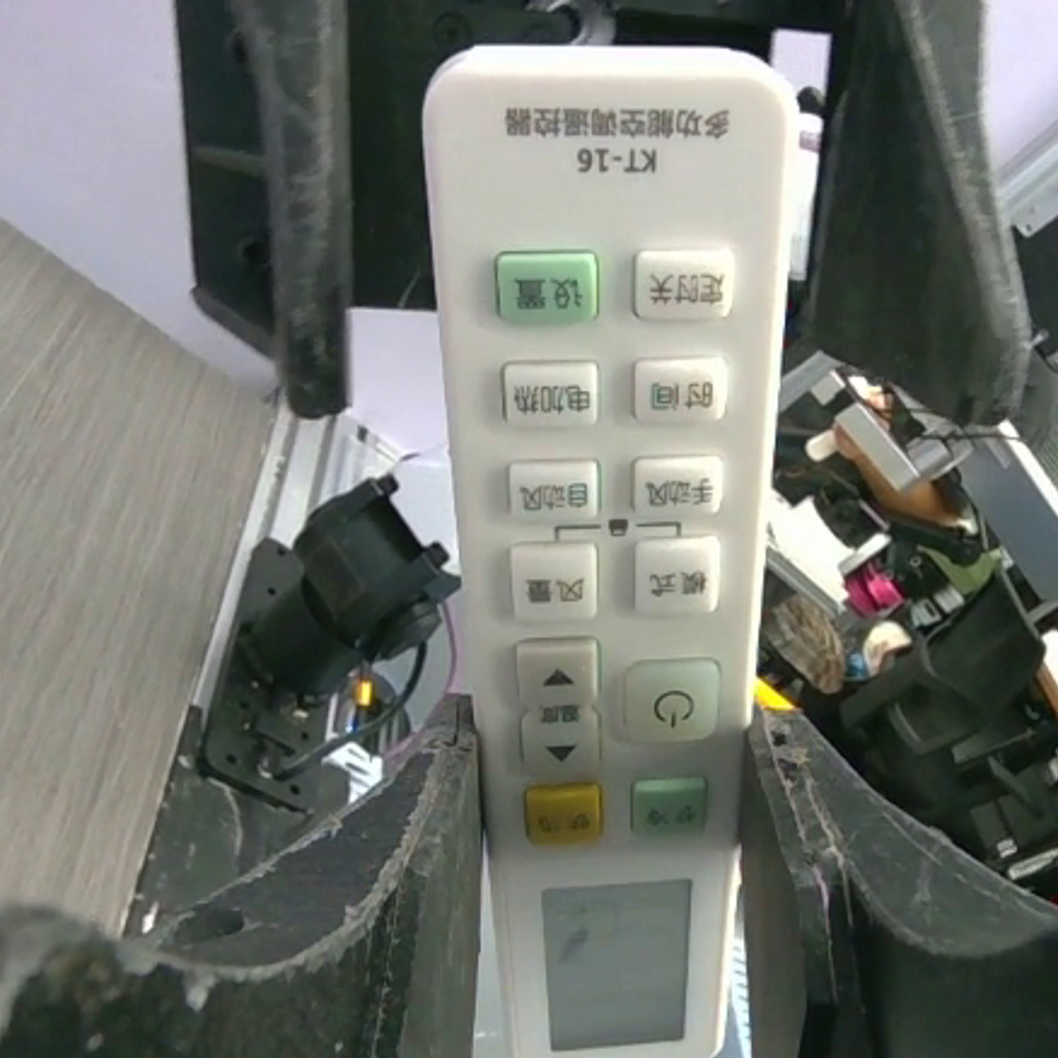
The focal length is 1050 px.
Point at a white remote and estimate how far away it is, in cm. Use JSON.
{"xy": [605, 150], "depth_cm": 9.7}
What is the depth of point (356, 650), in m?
0.605
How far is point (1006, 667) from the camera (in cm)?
283.0
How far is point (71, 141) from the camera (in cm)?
70.6
